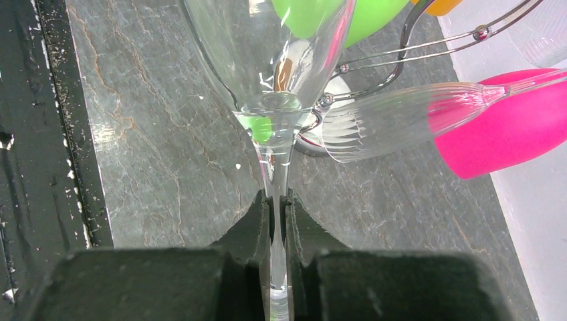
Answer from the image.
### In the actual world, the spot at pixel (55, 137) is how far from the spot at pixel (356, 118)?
0.292 m.

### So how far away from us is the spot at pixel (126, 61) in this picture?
0.332 m.

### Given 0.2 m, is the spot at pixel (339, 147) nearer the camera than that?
No.

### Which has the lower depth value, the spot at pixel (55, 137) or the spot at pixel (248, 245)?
The spot at pixel (248, 245).

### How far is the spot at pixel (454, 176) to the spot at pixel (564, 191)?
0.197 m.

